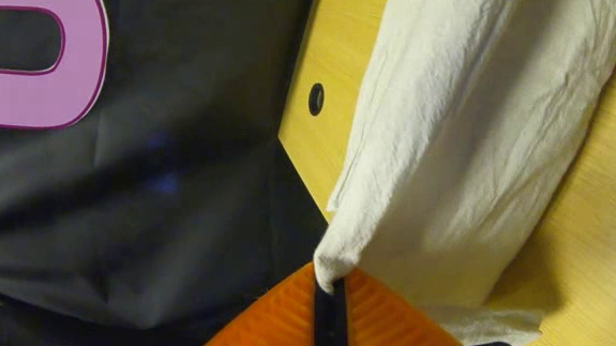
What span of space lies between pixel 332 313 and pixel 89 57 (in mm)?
492

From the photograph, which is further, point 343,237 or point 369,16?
point 369,16

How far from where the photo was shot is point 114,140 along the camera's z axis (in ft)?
1.624

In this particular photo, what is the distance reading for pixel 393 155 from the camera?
11.7cm

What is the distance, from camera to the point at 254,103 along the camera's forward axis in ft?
1.980

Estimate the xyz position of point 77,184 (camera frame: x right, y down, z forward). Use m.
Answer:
(-0.386, 0.040, 0.484)

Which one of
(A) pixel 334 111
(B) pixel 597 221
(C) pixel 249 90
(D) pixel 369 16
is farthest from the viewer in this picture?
(C) pixel 249 90

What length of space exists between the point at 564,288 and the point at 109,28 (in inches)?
23.25

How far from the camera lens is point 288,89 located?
2.049ft

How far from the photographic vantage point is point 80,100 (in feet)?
1.407

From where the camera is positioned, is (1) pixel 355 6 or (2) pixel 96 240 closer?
(1) pixel 355 6

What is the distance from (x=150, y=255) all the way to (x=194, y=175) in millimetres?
199

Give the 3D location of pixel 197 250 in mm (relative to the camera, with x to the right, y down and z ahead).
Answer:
(-214, 176, 632)

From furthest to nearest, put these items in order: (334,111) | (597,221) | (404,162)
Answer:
1. (334,111)
2. (597,221)
3. (404,162)

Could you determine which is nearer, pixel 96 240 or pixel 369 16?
pixel 369 16

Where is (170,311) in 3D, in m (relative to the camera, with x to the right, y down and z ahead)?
(-0.286, 0.337, 0.626)

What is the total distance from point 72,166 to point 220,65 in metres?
0.317

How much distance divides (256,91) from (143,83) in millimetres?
204

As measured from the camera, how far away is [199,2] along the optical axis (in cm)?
43.2

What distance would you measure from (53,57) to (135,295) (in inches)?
19.80

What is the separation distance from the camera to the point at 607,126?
0.460 ft

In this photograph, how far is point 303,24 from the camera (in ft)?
1.793

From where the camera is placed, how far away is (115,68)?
43.0cm
